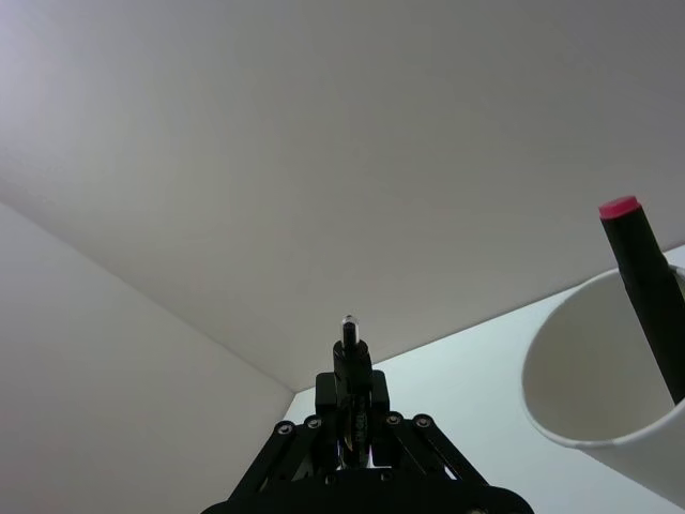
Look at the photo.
The spot at pixel x=304, y=178 lies at roughly 43.9 centimeters from the camera.
The spot at pixel x=520, y=352 lies at roughly 41.0 centimeters from the camera.
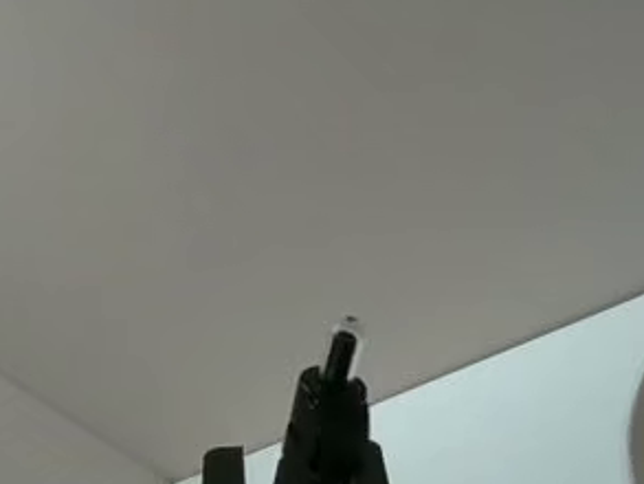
The spot at pixel x=605, y=58 lies at roughly 35.7 centimeters from the camera.
The spot at pixel x=568, y=390 lies at roughly 46.7 centimeters from the camera.
